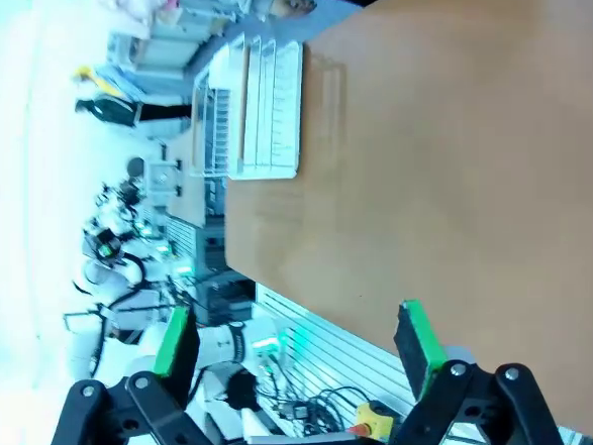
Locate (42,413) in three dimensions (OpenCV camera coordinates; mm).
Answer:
(-2524, 1886, 2641)

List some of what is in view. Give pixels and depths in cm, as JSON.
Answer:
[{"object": "table", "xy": [463, 156], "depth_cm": 44.9}]

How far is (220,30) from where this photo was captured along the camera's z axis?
12.386ft

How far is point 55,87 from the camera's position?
3145 mm

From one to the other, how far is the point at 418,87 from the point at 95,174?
3.814 m

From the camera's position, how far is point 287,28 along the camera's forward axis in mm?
2503

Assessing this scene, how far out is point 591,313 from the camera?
0.288 m

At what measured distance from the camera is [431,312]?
1.641ft

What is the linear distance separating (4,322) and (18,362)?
499 millimetres

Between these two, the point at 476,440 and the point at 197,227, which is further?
the point at 197,227

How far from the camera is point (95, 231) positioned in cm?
98.0

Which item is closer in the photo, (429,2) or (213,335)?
(429,2)

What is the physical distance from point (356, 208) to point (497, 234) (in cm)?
29.5

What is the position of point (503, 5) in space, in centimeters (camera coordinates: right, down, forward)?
(26.8, -28.3, 36.1)

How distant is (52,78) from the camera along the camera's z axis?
3107 millimetres

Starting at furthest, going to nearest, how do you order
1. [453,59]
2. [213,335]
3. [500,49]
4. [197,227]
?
[197,227] > [213,335] > [453,59] > [500,49]

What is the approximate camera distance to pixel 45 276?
127.63 inches

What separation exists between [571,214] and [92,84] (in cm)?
425.6
